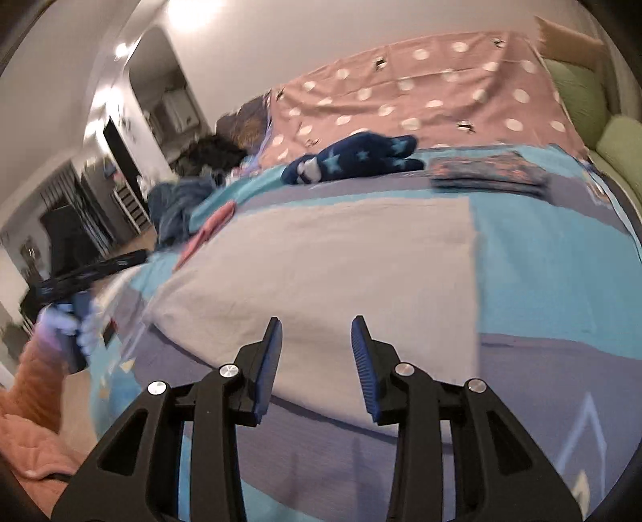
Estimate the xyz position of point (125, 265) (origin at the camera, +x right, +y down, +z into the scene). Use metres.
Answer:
(-0.228, 0.005, 0.226)

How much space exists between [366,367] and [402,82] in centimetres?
115.4

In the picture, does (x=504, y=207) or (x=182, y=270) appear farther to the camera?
(x=182, y=270)

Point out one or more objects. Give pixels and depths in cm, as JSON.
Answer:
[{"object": "navy star-patterned garment", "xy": [353, 159], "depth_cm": 48.7}]

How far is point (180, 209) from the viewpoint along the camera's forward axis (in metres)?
0.95

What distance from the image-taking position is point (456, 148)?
0.61 metres

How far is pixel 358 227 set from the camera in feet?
1.05

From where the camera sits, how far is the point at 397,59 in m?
0.80

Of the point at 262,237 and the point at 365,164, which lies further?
the point at 365,164

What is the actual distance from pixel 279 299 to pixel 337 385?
4.84 inches

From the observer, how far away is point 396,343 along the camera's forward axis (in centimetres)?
17.7

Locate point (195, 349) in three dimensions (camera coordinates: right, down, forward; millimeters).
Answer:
(-142, 102, 247)

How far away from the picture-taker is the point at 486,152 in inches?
21.25

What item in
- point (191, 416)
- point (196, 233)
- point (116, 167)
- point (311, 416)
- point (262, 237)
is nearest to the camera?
point (191, 416)

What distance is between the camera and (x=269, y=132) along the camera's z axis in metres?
1.22

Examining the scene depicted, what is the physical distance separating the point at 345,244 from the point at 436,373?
19.0cm

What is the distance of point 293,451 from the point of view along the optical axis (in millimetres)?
141

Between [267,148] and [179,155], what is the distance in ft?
2.11
